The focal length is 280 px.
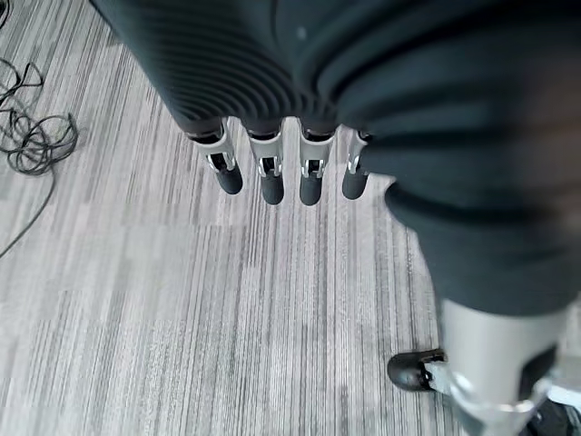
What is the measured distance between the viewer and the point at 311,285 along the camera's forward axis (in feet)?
1.62

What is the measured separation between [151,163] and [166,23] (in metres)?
0.65

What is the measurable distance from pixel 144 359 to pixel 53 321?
0.22 meters

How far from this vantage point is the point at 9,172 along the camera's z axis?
2.302ft

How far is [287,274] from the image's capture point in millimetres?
507

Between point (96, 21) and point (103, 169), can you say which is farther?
point (96, 21)

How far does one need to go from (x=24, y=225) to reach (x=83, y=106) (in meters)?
0.32

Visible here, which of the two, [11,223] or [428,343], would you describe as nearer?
[428,343]

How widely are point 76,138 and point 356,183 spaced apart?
80.0cm

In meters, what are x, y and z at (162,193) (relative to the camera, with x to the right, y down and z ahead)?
(-0.281, -0.084, 0.592)

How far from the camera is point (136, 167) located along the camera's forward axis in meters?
0.62

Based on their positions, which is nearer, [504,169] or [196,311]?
[504,169]

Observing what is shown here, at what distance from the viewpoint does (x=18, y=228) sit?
0.65 metres

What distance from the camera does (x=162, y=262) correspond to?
0.55 m

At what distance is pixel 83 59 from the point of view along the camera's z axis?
0.74 metres

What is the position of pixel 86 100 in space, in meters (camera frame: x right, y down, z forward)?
(-0.522, -0.333, 0.706)

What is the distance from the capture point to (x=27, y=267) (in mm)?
613

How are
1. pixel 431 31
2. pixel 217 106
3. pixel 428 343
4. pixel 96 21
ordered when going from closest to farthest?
1. pixel 431 31
2. pixel 217 106
3. pixel 428 343
4. pixel 96 21

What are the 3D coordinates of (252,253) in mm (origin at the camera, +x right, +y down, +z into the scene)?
(-82, 37, 528)

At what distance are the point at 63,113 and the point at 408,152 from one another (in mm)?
940

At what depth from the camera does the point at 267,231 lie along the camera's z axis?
0.53 meters

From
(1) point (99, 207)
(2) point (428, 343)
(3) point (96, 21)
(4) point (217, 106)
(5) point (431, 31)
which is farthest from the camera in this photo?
(3) point (96, 21)

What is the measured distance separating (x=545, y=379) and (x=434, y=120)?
2.82 inches
